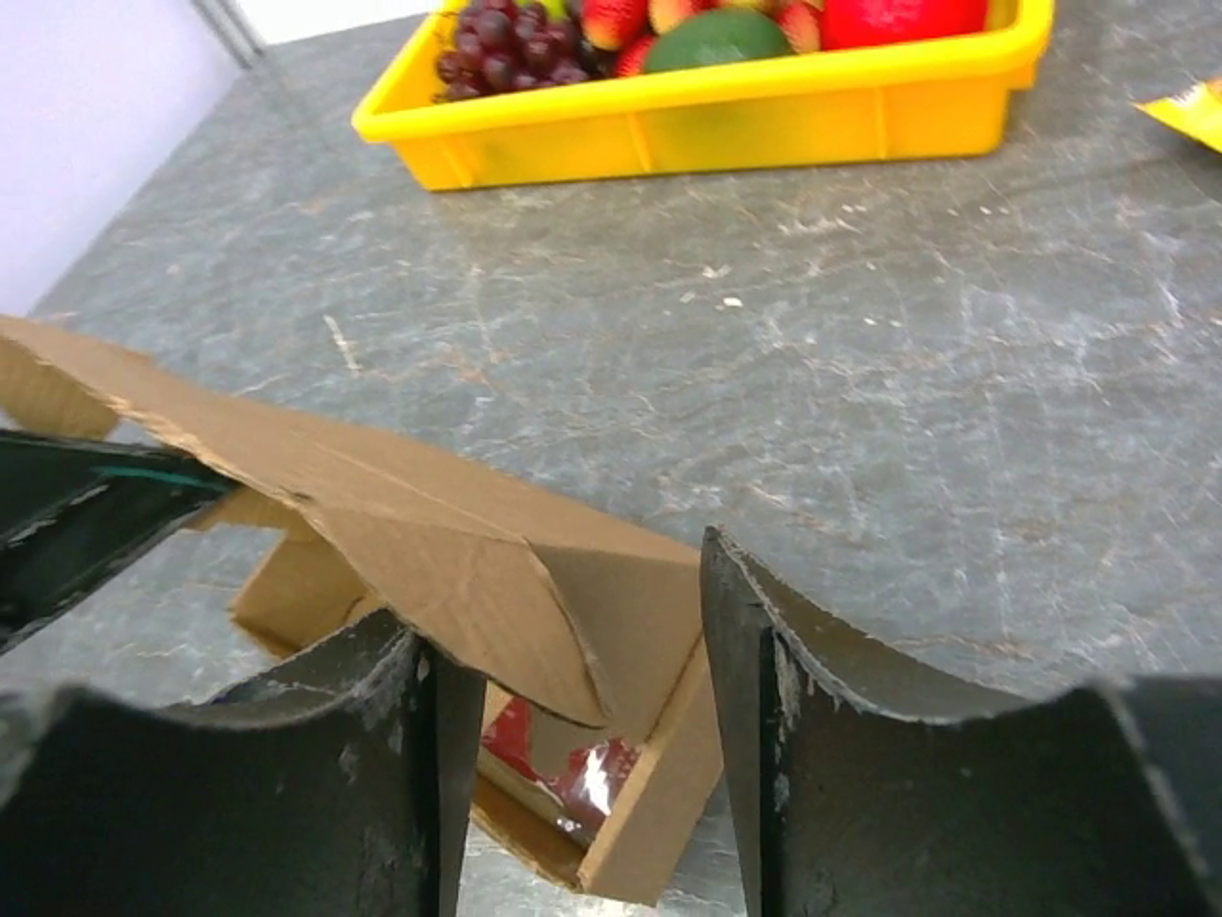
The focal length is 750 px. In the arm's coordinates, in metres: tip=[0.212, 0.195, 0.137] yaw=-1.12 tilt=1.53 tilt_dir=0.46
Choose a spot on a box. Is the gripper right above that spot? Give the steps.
Box: at (923, 100)
Where the gripper would land: (733, 732)
Gap right in the image: about 0.124 m
Gap up in the image: about 0.244 m
Image right, in the arm's axes = (cos(yaw), sin(yaw)) = (cos(-1.12), sin(-1.12)) = (0.436, -0.900)
Image up, in the arm's axes = (-sin(yaw), cos(yaw)) = (0.900, 0.436)
Move = gap right * image right + gap up * image up = 0.124 * (0.436, -0.900) + 0.244 * (0.900, 0.436) = (0.274, -0.005) m
New position = tip + move = (0.212, 0.195) + (0.274, -0.005) = (0.486, 0.190) m
Length of the move = sqrt(0.274^2 + (-0.005)^2) = 0.274 m
Lined up (within 0.02 m)? 0.274 >= 0.02, so no
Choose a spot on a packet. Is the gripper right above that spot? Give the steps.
Packet: at (1190, 113)
Where the gripper would land: (733, 732)
Gap right in the image: about 0.216 m
Gap up in the image: about 0.209 m
Image right, in the arm's axes = (cos(yaw), sin(yaw)) = (cos(-1.12), sin(-1.12)) = (0.436, -0.900)
Image up, in the arm's axes = (-sin(yaw), cos(yaw)) = (0.900, 0.436)
Move = gap right * image right + gap up * image up = 0.216 * (0.436, -0.900) + 0.209 * (0.900, 0.436) = (0.282, -0.103) m
New position = tip + move = (0.212, 0.195) + (0.282, -0.103) = (0.494, 0.092) m
Length of the move = sqrt(0.282^2 + (-0.103)^2) = 0.300 m
Lined up (within 0.02 m)? 0.300 >= 0.02, so no
